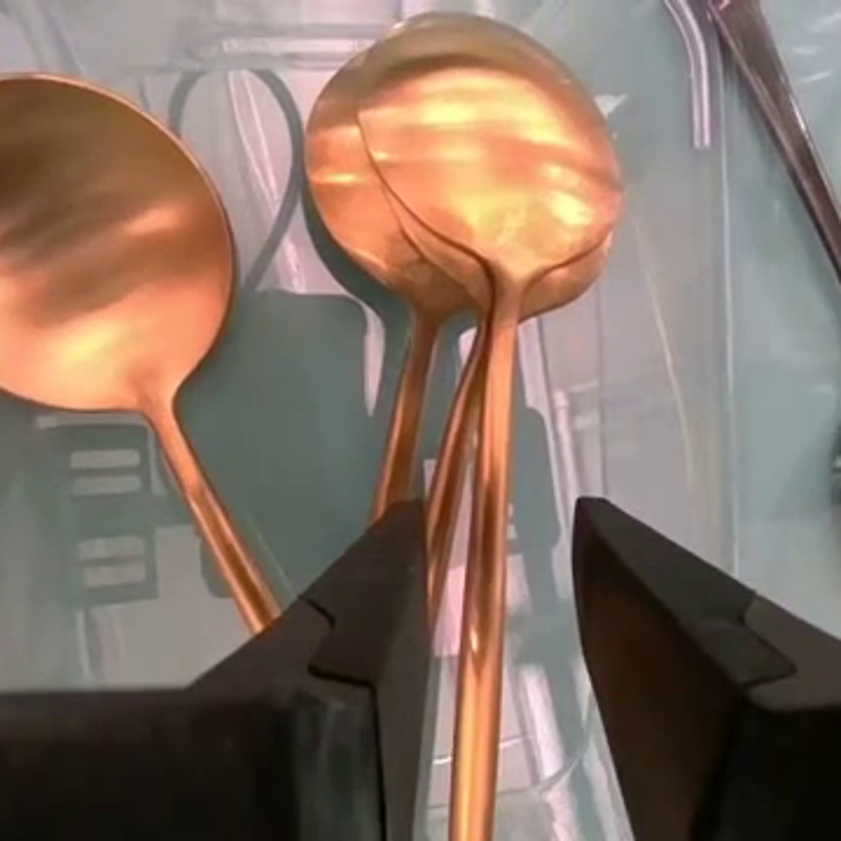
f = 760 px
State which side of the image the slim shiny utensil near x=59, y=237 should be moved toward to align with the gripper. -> Right.
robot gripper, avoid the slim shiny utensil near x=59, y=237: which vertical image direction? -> Down.
